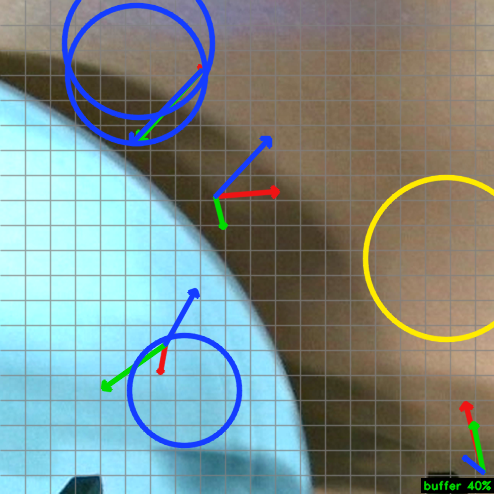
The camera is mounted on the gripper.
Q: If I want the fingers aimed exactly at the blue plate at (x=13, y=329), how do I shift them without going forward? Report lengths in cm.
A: 6.2 centimetres to the left; 4.7 centimetres up
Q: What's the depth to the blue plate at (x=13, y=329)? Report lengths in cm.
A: 14.5 centimetres
